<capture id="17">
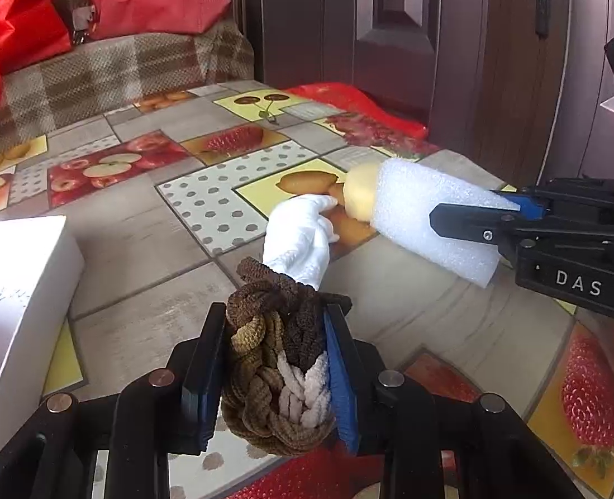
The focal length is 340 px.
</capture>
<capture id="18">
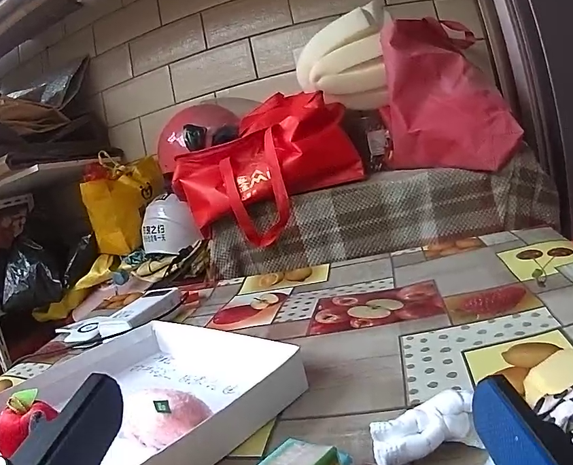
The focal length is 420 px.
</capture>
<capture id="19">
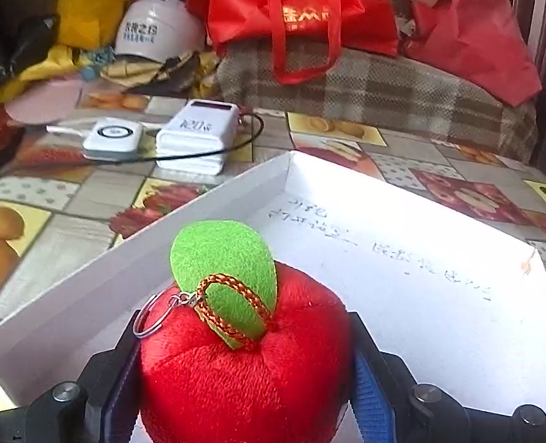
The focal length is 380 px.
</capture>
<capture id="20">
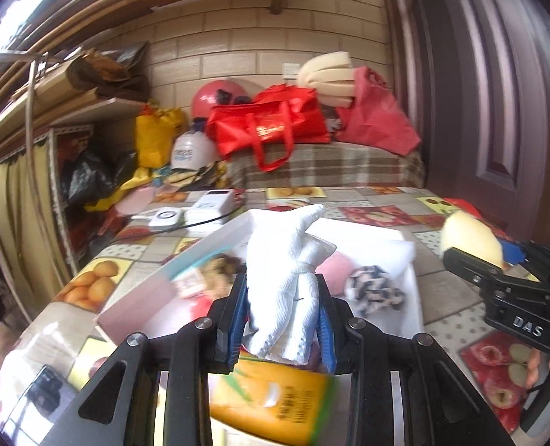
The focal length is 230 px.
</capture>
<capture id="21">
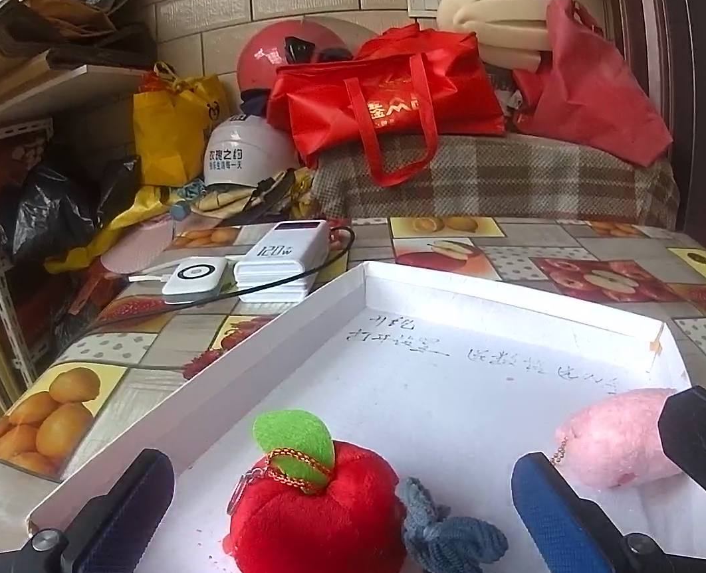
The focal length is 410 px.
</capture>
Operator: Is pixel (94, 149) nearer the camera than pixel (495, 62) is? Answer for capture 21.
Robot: no
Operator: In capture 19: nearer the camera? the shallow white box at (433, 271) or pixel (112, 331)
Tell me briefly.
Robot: Closer: pixel (112, 331)
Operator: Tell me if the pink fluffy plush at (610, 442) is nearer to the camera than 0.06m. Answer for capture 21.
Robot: no
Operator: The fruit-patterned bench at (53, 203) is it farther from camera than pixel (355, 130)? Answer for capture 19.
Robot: no
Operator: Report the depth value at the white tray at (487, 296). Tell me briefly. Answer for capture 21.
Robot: About 0.298m from the camera.
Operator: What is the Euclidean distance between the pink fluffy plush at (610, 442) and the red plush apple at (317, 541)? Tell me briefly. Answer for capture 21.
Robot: Estimated: 0.121m.
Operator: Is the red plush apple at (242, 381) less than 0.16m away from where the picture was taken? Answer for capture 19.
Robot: yes
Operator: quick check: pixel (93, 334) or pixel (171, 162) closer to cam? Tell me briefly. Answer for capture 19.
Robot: Pixel (93, 334) is closest.
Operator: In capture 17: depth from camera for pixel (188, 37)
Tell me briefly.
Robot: The depth is 0.551m.
